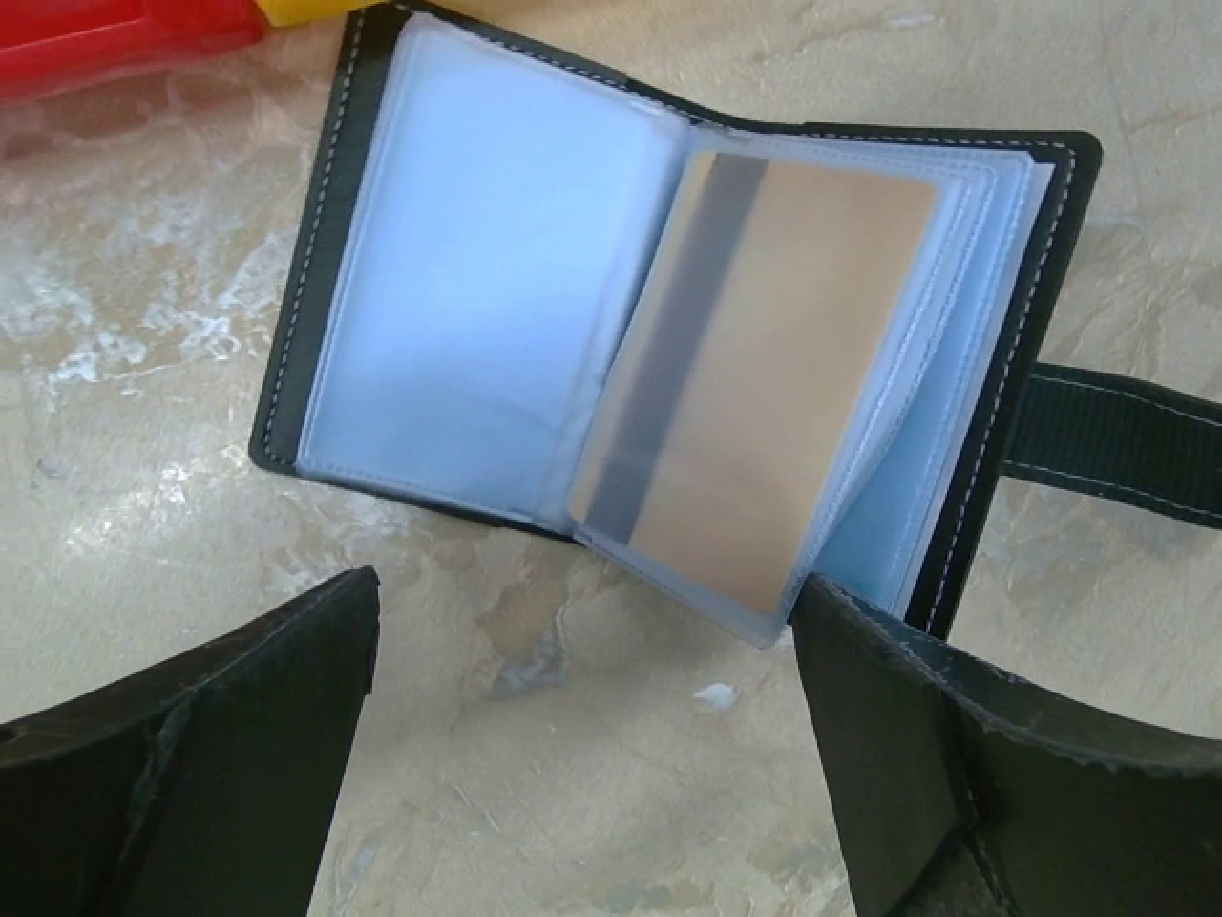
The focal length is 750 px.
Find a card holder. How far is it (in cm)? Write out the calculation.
Position in the image: (646, 325)
Endpoints: (299, 242), (1011, 410)
Size in pixels = sqrt((1011 - 299)**2 + (410 - 242)**2) = 732 px
Actual size ~ 14.5 cm
Depth = focal length * actual size / size in pixels = 750 * 14.5 / 732 = 14.9 cm
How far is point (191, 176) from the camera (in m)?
0.16
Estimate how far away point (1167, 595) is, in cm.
20.2
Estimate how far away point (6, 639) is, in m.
0.16
